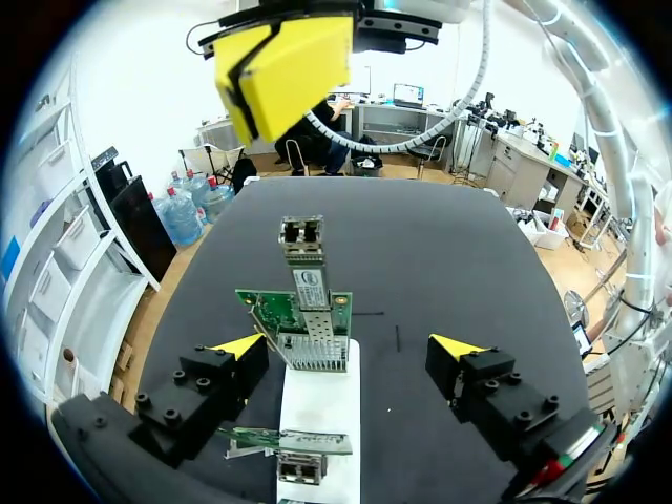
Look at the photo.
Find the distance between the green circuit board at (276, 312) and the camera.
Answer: 5 inches or so.
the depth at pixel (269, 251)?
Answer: That's 14 inches.
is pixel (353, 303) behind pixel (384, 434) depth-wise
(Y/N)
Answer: Y
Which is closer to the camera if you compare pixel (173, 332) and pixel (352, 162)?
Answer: Pixel (173, 332) is closer to the camera.
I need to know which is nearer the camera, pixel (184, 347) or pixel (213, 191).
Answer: Pixel (184, 347) is in front.
